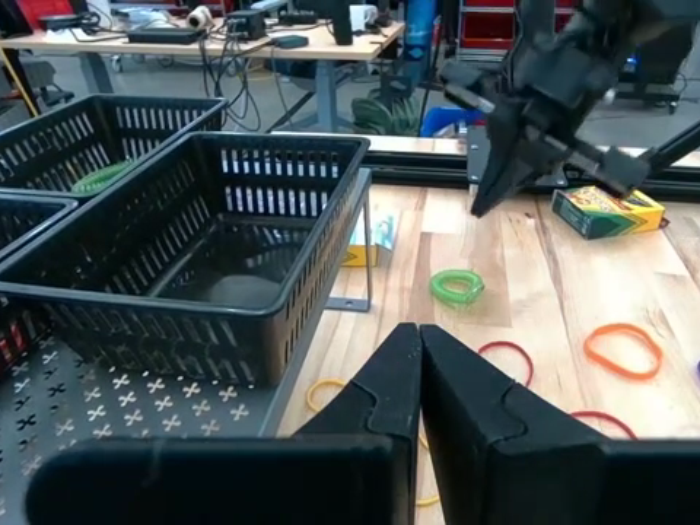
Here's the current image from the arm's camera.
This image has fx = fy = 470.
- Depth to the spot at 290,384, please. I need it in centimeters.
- It's 20.5 cm away.
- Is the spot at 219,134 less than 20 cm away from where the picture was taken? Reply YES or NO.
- NO
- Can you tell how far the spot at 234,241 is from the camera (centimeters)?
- About 29.3 cm.
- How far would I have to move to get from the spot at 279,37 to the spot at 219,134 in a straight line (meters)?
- My estimate is 1.805 m.
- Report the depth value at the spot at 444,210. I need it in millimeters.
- It's about 586 mm away.
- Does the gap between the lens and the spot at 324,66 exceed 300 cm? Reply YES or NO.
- NO
